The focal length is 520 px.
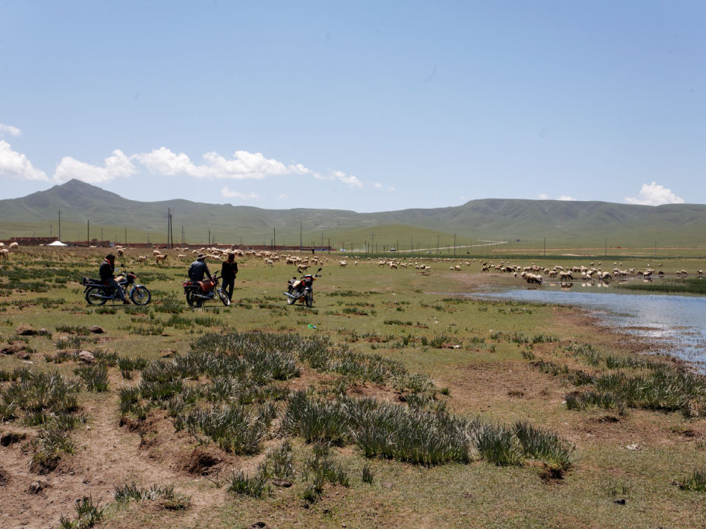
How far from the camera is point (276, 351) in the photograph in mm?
11583

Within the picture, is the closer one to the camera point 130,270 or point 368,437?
point 368,437

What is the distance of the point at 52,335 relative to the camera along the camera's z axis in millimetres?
14219

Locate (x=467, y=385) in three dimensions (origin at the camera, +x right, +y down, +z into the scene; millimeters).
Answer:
(2440, 2597, 10962)

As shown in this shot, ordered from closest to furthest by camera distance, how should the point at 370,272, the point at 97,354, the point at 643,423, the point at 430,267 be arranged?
the point at 643,423 → the point at 97,354 → the point at 370,272 → the point at 430,267

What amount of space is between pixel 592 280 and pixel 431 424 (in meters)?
51.6

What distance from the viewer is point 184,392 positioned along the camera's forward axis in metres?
8.64

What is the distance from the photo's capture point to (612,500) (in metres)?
5.68

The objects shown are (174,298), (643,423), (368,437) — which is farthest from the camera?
(174,298)

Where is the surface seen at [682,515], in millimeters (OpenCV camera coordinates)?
(3428, 2616, 5308)

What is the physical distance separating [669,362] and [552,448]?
30.6 feet

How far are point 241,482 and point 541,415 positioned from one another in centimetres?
564

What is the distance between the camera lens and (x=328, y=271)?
53204 millimetres

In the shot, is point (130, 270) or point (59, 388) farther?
point (130, 270)

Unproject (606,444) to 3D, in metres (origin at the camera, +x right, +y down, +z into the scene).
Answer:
(3.79, 2.69, 7.65)

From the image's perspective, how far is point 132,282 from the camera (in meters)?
22.3

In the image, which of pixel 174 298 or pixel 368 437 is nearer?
pixel 368 437

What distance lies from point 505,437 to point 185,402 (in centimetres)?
496

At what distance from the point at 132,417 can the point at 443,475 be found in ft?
15.9

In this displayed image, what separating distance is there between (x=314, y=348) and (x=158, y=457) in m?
6.00

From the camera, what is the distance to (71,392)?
895 cm

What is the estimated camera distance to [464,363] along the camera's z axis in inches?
512

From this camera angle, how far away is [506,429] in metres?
7.58
